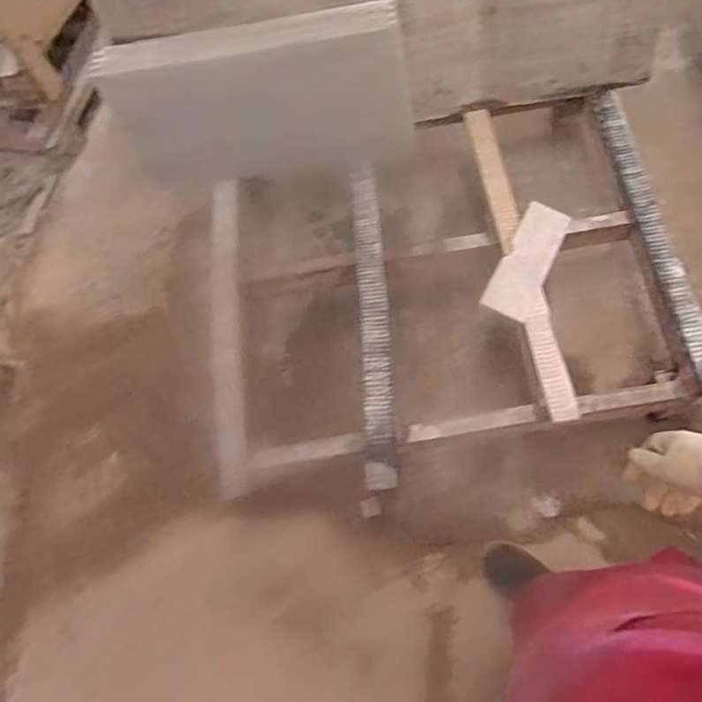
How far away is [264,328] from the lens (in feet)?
4.503

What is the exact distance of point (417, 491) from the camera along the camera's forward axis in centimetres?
128.2

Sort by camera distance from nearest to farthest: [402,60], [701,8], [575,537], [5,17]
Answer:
[575,537], [402,60], [5,17], [701,8]

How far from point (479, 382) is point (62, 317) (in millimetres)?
1008

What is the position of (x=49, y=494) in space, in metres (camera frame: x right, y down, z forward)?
(-0.620, 0.297, 1.426)

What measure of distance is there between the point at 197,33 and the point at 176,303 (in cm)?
61.7

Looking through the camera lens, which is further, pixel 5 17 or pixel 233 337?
pixel 5 17

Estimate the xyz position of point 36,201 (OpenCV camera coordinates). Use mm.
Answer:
(-825, -413, 1761)

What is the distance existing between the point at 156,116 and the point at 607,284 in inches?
42.26

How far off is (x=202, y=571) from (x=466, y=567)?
1.786ft

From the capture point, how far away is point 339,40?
127.1 centimetres

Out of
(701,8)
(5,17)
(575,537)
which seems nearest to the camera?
(575,537)

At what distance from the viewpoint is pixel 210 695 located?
1.252 m

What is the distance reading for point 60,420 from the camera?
149.5 cm

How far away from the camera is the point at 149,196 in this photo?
5.512 feet

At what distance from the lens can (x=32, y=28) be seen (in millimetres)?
1557

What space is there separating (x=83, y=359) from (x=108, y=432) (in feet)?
0.631

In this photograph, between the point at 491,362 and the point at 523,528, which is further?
the point at 491,362

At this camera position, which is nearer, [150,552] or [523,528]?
[523,528]

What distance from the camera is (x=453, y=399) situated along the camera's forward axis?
135.4 cm

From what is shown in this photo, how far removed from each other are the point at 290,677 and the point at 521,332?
2.605 ft

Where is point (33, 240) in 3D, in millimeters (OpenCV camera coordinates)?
(-805, -298, 1707)

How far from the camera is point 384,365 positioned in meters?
1.221
